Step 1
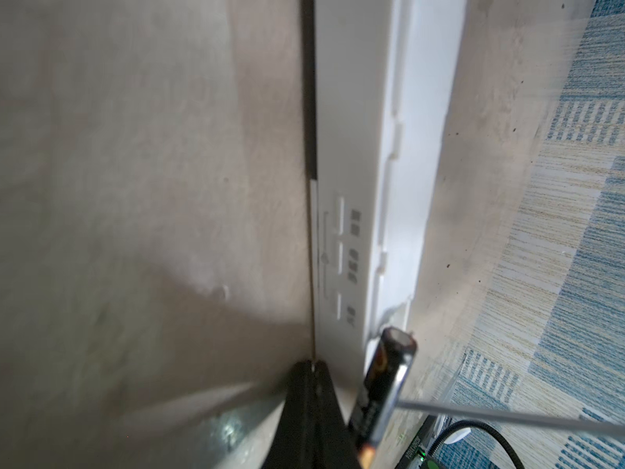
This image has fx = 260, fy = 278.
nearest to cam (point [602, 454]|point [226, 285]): point [226, 285]
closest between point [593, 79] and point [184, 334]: point [184, 334]
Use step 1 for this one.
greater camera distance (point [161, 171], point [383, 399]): point [383, 399]
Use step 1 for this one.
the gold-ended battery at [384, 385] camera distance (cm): 7
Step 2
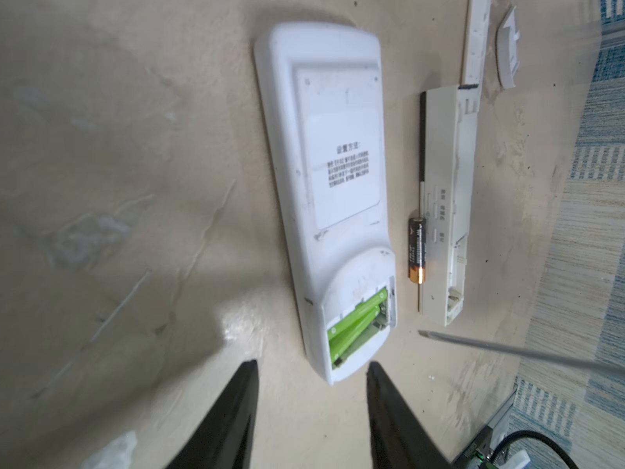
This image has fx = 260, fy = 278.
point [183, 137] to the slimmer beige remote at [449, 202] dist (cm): 15
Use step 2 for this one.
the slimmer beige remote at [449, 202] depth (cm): 16
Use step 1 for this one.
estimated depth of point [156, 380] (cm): 6
